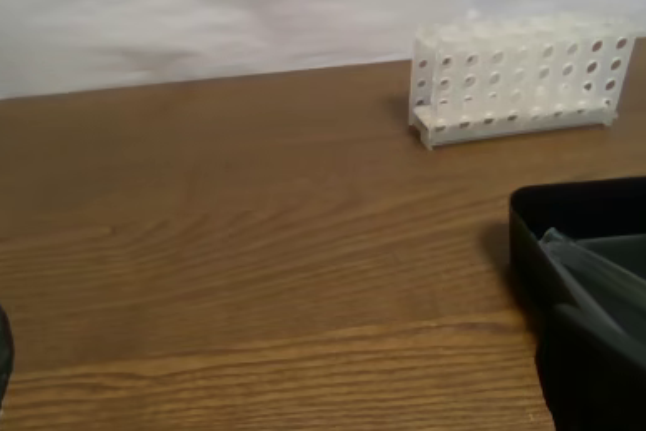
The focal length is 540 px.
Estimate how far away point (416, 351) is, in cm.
29.3
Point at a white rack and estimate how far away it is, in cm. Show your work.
Position in the image: (524, 76)
Edge pixels: (412, 88), (628, 60)
Size in the image = sqrt((628 - 412)**2 + (88 - 60)**2) = 218 px
Real size ~ 18.7 cm
Distance = focal length * real size / size in the image = 540 * 18.7 / 218 = 46.3 cm
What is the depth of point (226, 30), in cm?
61.0
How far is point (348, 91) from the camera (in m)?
0.580
